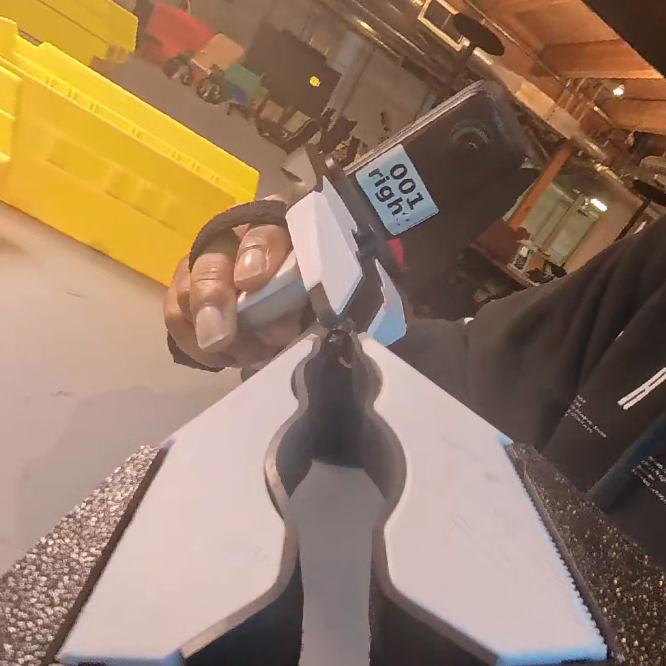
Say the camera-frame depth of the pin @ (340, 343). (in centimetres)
Around 14.2cm.
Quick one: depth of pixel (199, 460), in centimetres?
Pixel (199, 460) sits about 9.2cm away.
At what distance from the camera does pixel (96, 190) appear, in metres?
About 0.467m from the camera.
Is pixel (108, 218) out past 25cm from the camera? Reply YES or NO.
YES
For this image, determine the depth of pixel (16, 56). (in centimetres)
Roughly 61.3cm.
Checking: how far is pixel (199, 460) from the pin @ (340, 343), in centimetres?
Somewhere around 5.9cm.
